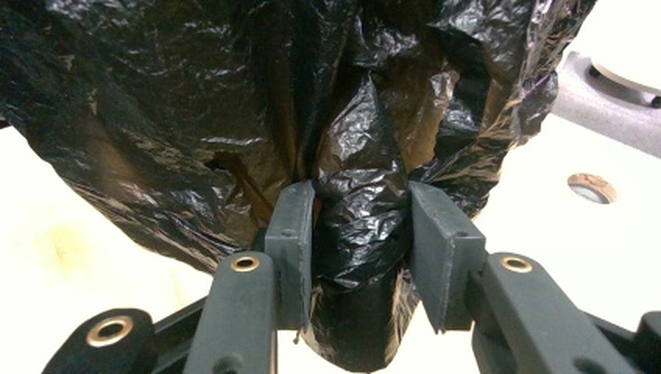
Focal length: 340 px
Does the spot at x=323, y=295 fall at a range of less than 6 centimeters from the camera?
No
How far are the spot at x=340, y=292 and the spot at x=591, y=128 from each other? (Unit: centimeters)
176.2 centimeters
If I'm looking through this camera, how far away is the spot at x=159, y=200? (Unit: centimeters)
12.2 centimeters
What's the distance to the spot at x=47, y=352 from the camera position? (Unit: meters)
0.249 meters
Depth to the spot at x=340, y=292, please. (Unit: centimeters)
8.9 centimeters
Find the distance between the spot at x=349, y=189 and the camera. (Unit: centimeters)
9.3 centimeters
